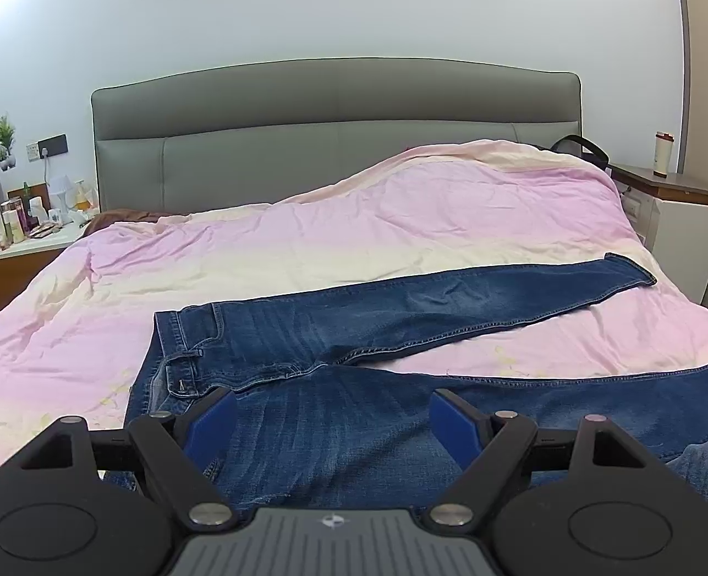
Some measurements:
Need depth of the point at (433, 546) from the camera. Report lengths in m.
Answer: 0.052 metres
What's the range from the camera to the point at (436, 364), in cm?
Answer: 62.4 centimetres
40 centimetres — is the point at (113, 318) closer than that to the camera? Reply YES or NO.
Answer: NO
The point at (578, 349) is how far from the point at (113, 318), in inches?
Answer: 35.0 inches
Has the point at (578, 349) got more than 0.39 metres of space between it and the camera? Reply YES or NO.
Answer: YES
